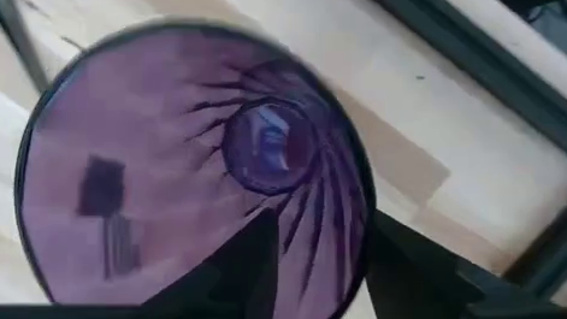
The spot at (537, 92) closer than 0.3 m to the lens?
Yes

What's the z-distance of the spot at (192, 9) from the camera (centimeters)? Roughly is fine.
24 cm

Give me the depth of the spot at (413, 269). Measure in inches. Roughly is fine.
3 in

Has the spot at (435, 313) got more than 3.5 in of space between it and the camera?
No

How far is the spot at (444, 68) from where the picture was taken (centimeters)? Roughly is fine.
24 cm

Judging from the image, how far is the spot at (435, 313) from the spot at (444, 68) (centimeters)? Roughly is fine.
21 cm

